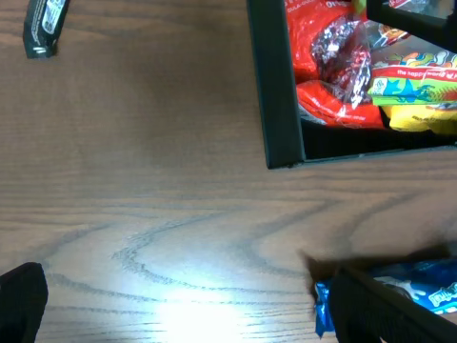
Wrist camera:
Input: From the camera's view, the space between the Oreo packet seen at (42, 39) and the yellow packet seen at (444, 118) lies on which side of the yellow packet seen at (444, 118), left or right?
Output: left
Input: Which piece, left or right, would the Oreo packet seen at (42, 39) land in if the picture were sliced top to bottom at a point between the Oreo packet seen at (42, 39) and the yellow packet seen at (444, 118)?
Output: left
